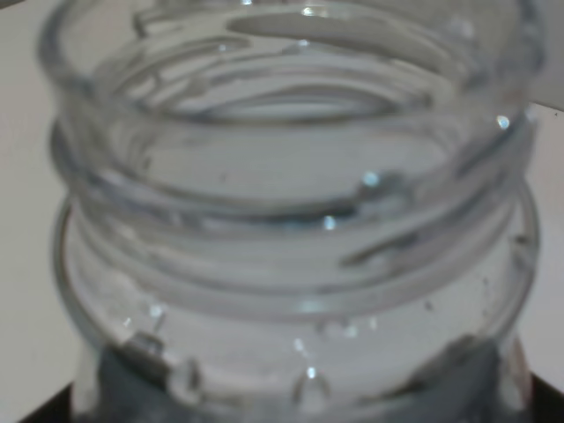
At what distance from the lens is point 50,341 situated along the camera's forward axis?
0.255 metres

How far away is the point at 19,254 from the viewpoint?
29.6 centimetres

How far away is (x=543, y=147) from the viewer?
341 mm

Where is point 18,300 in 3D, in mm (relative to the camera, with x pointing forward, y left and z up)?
(273, 133, -44)

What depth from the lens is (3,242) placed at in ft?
0.995

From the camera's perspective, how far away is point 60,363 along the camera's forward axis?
0.246m

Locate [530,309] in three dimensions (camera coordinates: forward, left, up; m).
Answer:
(0.260, -0.118, -0.046)

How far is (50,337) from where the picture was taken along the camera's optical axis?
256 millimetres

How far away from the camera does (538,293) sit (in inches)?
10.45

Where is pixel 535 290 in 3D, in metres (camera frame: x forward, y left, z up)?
(0.267, -0.124, -0.038)

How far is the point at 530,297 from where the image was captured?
265mm

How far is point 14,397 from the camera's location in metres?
0.234

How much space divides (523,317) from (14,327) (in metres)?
0.243
